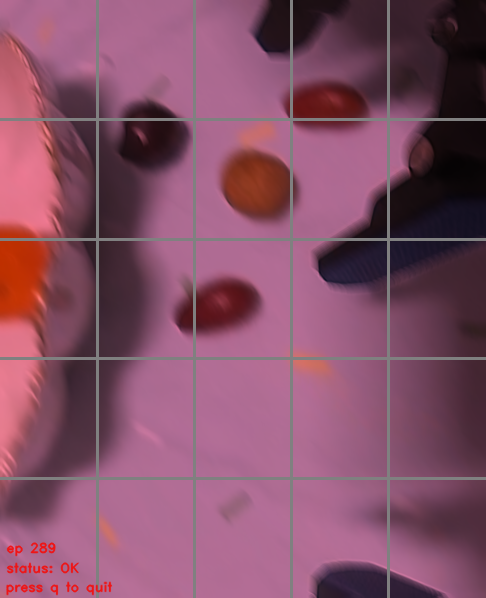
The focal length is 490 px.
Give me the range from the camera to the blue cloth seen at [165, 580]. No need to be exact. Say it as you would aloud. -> nineteen centimetres
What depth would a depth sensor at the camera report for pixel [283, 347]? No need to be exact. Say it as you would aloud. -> eighteen centimetres
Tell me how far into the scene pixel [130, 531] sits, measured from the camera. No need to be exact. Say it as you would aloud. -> twenty centimetres
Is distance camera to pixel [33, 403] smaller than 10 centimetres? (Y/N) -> N
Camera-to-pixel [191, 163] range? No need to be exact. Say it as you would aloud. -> twenty-one centimetres
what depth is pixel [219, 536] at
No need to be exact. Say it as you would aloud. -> eighteen centimetres
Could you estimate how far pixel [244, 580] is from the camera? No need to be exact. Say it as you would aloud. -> eighteen centimetres
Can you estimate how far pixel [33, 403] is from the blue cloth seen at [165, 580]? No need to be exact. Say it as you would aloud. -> ten centimetres
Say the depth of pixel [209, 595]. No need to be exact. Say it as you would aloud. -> eighteen centimetres
